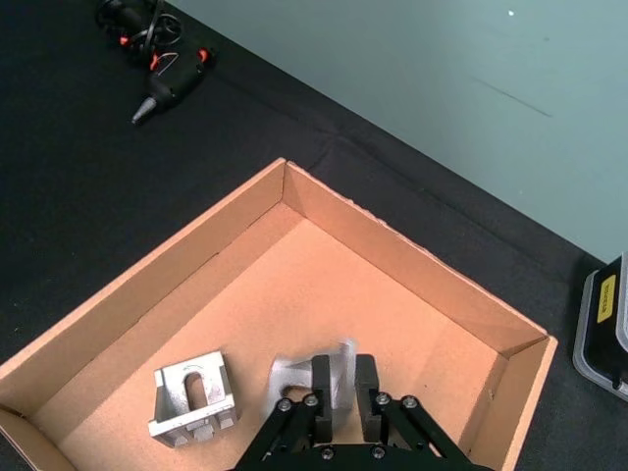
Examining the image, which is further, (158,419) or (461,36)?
(461,36)

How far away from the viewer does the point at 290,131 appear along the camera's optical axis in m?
0.339

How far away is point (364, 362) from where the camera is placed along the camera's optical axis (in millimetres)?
155

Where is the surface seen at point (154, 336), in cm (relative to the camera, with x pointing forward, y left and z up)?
(21.6, 8.9, -5.6)

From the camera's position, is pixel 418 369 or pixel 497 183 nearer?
pixel 418 369

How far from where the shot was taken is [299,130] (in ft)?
1.121

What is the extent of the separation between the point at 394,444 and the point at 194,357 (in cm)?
12.2

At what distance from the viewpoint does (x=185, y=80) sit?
338 millimetres

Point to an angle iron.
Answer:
(340, 381)

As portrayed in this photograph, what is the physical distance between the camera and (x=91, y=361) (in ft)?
0.666

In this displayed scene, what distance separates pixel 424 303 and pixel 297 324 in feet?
0.285

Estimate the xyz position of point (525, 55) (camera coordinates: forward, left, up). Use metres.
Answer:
(0.489, -0.271, 0.231)

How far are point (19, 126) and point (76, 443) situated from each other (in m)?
0.243

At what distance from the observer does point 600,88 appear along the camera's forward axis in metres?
0.461

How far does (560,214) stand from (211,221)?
0.566 m

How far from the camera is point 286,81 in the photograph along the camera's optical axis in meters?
0.381

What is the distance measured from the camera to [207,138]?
31.9 cm
